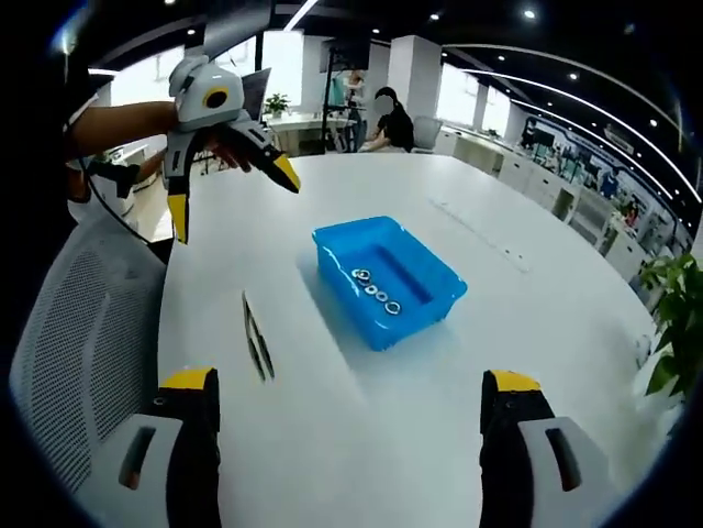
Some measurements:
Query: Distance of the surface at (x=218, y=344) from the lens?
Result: The depth of the surface at (x=218, y=344) is 21.1 centimetres.
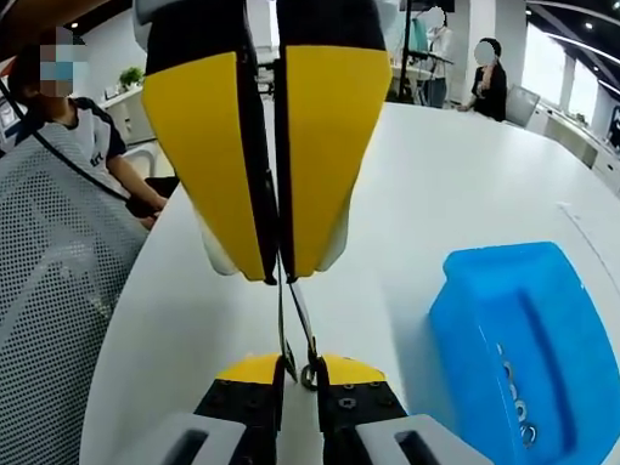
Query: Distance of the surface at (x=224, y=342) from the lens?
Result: The depth of the surface at (x=224, y=342) is 14.4 centimetres.
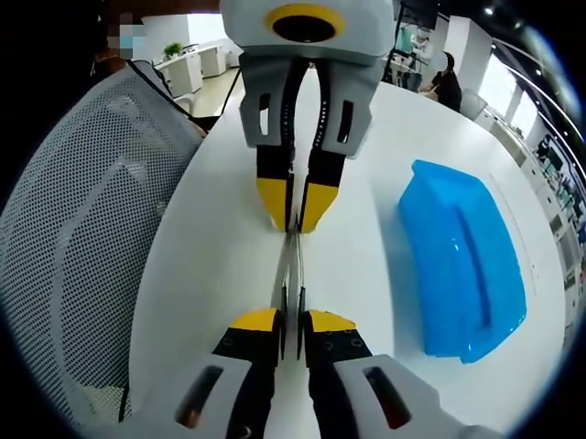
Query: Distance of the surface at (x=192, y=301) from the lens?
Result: The depth of the surface at (x=192, y=301) is 12.0 centimetres.
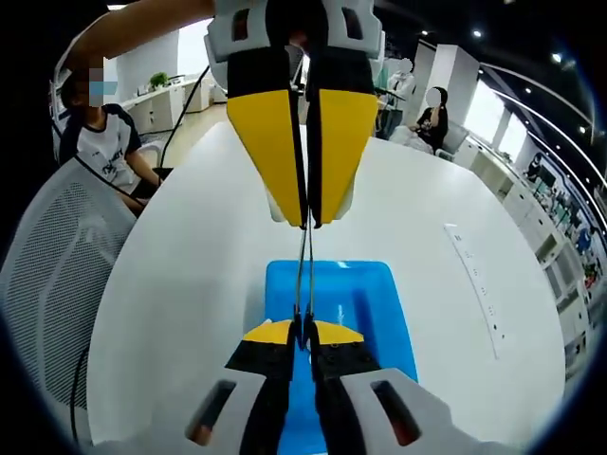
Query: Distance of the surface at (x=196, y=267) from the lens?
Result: The depth of the surface at (x=196, y=267) is 21.3 centimetres.
